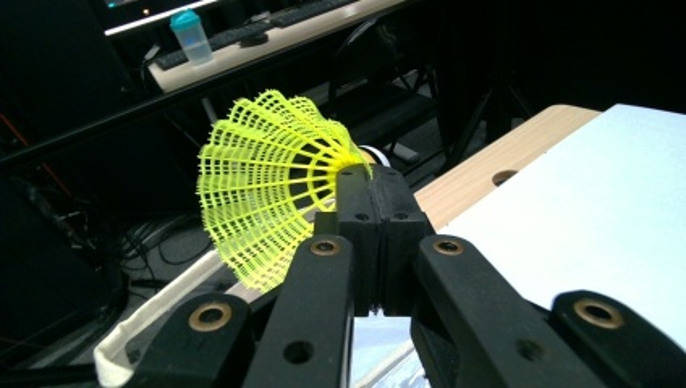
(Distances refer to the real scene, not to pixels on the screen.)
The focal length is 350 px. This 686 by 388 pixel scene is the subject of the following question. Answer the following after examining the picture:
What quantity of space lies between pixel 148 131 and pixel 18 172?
1.895 ft

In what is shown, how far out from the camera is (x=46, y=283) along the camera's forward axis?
1.146 m

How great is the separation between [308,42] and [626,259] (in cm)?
86.9

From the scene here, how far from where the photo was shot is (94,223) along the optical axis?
144.1cm

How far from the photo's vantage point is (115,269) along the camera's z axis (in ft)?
4.472

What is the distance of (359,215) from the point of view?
89mm

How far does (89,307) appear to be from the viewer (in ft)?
4.090

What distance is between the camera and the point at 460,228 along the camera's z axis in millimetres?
430

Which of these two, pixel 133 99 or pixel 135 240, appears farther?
pixel 135 240

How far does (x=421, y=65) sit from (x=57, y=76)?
1216 millimetres

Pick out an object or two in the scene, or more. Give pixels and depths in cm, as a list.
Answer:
- shuttlecock (271,183): 15.2 cm

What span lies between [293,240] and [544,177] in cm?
43.1

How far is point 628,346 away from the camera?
0.173 ft

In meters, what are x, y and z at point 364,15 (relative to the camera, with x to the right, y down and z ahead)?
(0.072, -0.542, 1.061)

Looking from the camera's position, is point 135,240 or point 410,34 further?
point 135,240

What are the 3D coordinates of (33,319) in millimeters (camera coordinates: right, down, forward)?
(-1021, 418, 1152)

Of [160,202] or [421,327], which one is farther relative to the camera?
[160,202]

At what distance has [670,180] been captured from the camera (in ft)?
1.372
